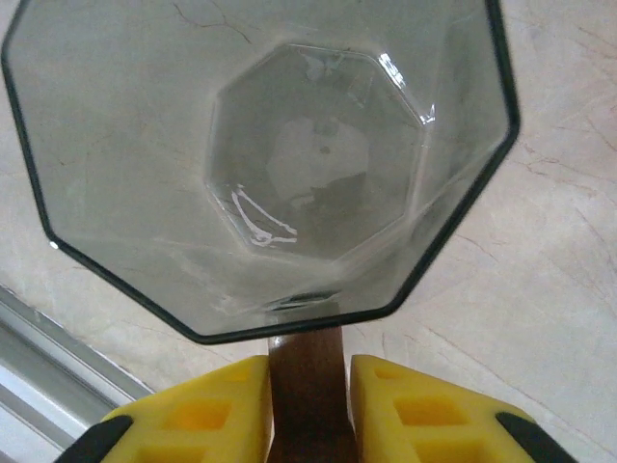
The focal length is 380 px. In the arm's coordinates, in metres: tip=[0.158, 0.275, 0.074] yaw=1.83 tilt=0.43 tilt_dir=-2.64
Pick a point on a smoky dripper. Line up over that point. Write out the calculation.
Smoky dripper: pixel (261, 164)
Going straight down, the gripper lands at: (310, 375)
Error right in the image ≈ -0.025 m
Error up in the image ≈ 0.061 m
Image right, in the arm's axes = (cos(yaw), sin(yaw)) = (cos(1.83), sin(1.83)) = (-0.256, 0.967)
Image up, in the arm's axes = (-sin(yaw), cos(yaw)) = (-0.967, -0.256)
Move = error right * image right + error up * image up = -0.025 * (-0.256, 0.967) + 0.061 * (-0.967, -0.256) = (-0.053, -0.040) m
New position = tip + move = (0.158, 0.275) + (-0.053, -0.040) = (0.105, 0.235) m
Length of the move = sqrt((-0.053)^2 + (-0.040)^2) = 0.066 m
Already lined up (within 0.02 m)? 0.066 >= 0.02, so no
